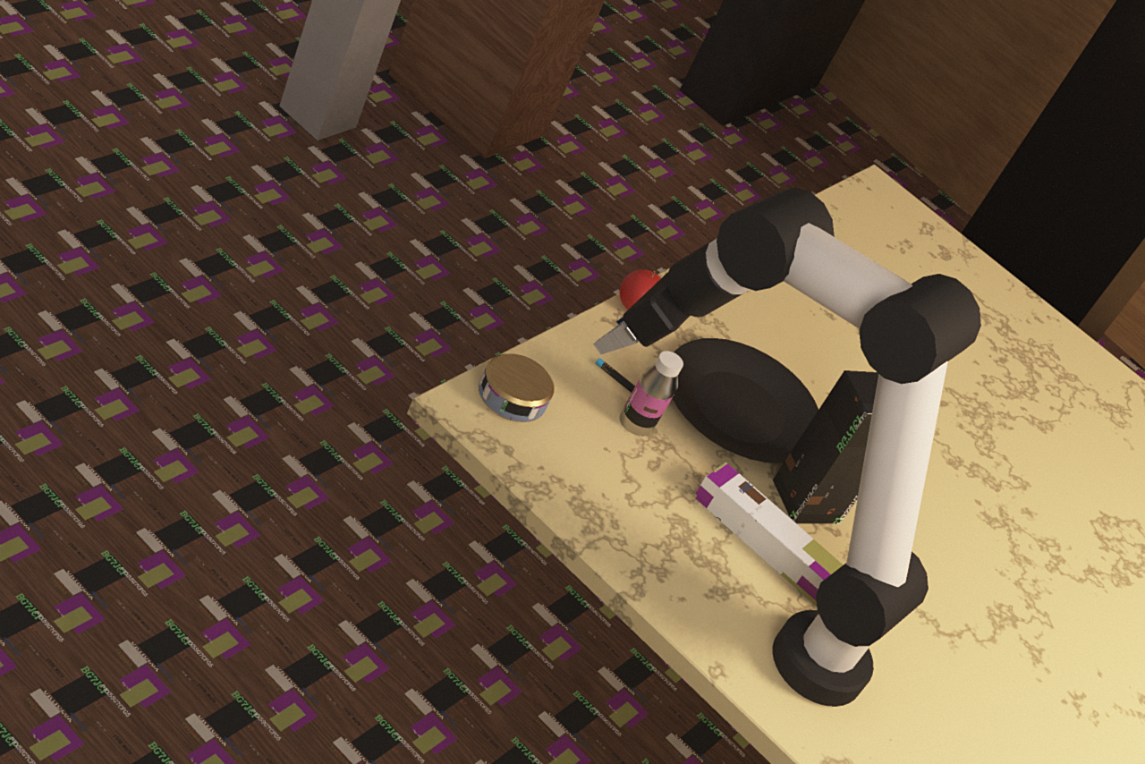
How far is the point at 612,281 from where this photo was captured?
3683 millimetres

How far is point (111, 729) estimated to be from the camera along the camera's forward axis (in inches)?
98.42

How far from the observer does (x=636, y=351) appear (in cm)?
219.9

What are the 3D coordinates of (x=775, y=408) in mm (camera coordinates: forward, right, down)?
(2213, 258, 34)

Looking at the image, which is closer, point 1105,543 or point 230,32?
point 1105,543

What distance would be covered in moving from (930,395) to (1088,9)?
2661 mm

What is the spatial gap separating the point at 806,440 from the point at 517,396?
34.8cm

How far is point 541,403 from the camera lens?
79.33 inches

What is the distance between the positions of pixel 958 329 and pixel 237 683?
4.598 feet

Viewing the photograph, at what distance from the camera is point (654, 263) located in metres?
3.784

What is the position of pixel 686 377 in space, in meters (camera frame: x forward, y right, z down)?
(2.183, 0.143, -0.006)

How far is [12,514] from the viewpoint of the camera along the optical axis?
2.701 meters

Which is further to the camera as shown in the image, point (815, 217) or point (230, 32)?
point (230, 32)

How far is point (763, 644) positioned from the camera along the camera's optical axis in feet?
6.289

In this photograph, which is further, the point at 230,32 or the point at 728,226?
the point at 230,32

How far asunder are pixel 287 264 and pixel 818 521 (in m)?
1.566

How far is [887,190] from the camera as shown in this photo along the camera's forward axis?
2707 mm
